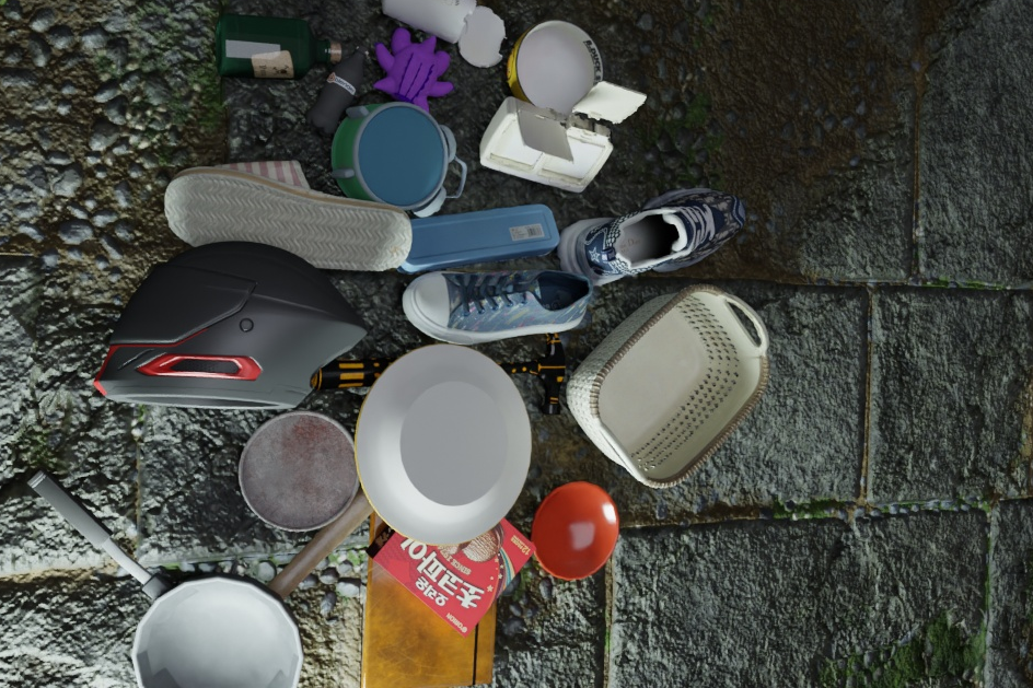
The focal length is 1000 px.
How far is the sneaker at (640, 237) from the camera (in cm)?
125.0
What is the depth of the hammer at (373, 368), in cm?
119.3
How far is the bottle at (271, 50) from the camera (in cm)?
109.6
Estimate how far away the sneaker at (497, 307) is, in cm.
118.3
